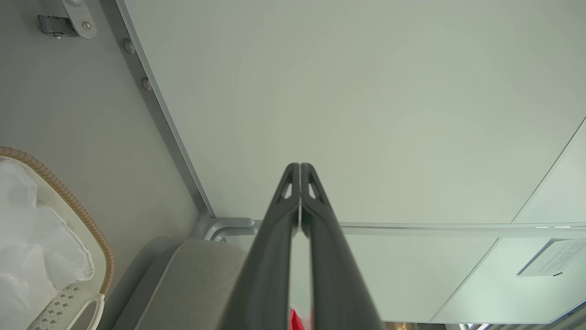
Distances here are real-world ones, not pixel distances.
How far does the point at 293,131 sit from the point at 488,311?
5.395 ft

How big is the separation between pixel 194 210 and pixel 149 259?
0.266 meters

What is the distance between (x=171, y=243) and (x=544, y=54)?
3.744 feet

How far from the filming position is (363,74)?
52.9cm

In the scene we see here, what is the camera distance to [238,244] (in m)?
1.014

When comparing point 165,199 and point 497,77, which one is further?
point 165,199

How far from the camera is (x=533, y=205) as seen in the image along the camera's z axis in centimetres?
74.5

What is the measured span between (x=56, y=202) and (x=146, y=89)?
442mm

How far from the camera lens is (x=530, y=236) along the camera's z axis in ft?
2.738

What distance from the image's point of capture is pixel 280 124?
631mm

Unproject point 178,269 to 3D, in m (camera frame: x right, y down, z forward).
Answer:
(-0.300, 0.292, 0.567)

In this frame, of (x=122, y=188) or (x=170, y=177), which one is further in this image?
(x=170, y=177)

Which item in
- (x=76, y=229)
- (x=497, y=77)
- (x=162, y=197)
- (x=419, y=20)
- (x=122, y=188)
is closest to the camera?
(x=76, y=229)

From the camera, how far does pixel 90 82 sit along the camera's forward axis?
483mm

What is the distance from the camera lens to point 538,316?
1.295 m

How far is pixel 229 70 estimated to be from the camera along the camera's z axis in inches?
21.75

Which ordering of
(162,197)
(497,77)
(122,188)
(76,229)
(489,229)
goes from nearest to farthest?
(76,229), (497,77), (122,188), (162,197), (489,229)

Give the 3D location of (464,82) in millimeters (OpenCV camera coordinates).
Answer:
(397, -173, 515)

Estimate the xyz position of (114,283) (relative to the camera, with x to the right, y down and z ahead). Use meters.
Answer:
(-0.452, 0.320, 0.537)

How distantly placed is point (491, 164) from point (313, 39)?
0.633m

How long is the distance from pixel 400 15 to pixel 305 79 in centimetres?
23.6

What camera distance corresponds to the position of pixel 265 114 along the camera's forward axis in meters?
0.617

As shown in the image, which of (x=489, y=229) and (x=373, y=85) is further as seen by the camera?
(x=489, y=229)
